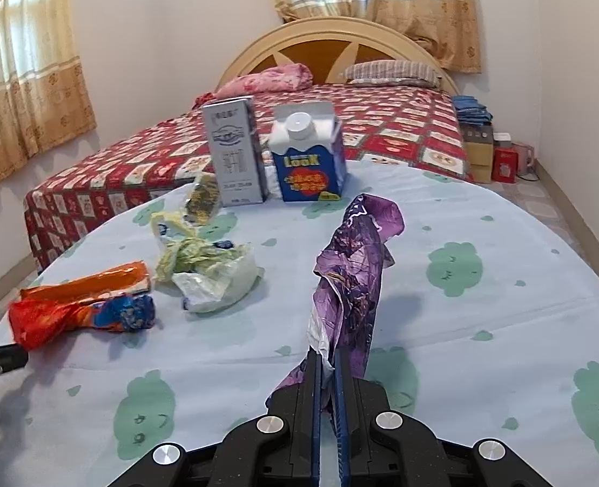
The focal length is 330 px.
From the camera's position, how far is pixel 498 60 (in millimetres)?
1783

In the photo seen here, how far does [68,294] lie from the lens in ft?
0.839

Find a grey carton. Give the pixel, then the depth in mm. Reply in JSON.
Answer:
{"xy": [235, 159], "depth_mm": 382}

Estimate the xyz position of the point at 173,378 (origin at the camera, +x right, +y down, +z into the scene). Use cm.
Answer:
(-8.0, 8.1, 18.4)

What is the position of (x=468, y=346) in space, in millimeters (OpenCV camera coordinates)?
(97, 58, 167)

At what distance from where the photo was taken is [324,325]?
0.126m

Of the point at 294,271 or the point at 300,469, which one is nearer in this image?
the point at 300,469

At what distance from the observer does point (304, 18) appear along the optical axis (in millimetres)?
2150

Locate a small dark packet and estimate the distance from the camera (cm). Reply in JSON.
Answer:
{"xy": [202, 199], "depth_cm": 40.8}

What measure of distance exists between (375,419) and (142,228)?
1.268 feet

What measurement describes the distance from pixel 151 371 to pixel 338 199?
26.7 cm

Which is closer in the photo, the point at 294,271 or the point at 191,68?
the point at 294,271

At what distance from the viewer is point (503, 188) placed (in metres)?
1.830

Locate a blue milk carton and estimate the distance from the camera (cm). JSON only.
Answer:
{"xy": [308, 161], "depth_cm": 36.2}

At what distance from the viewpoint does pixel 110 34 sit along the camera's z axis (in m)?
2.041

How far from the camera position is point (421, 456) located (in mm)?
57

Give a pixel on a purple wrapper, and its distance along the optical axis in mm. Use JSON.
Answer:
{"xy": [354, 267], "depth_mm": 149}

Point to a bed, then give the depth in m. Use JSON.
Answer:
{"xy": [398, 123], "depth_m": 0.778}

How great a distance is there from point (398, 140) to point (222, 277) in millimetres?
513

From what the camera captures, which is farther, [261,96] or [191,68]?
[191,68]

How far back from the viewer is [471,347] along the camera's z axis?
6.53 inches

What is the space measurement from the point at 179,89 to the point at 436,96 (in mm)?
2377
